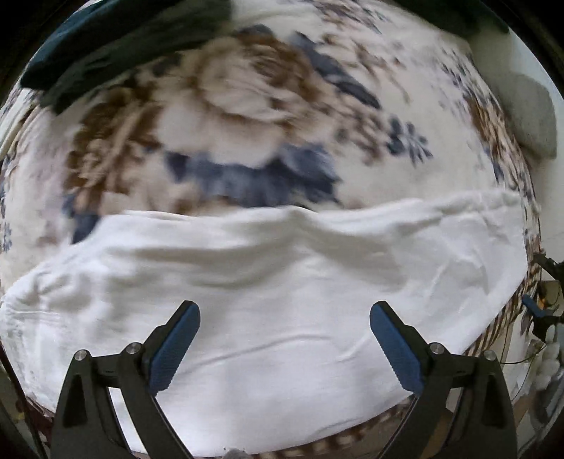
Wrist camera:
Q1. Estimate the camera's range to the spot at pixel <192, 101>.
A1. 6.5 inches

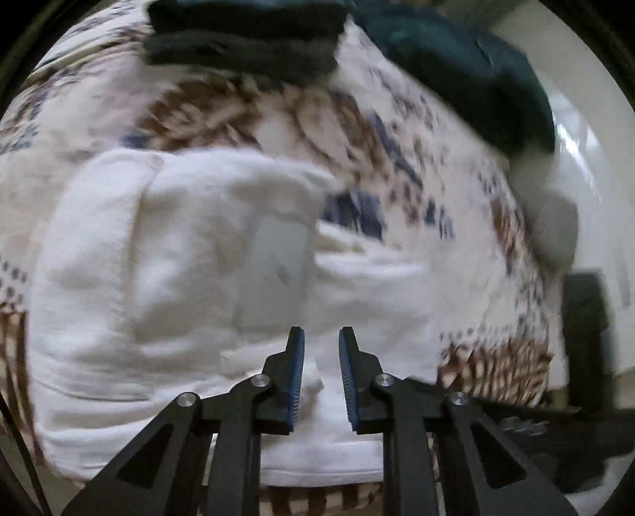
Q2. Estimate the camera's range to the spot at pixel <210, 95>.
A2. 8.1 inches

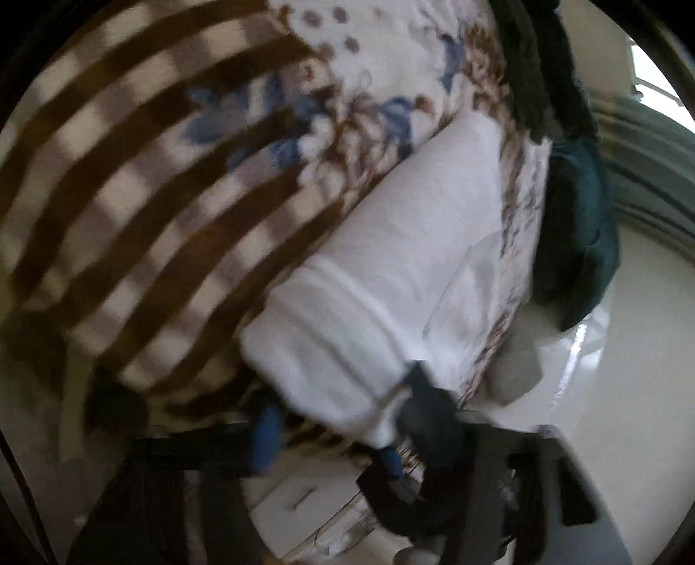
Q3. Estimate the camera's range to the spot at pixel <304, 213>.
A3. 4.7 inches

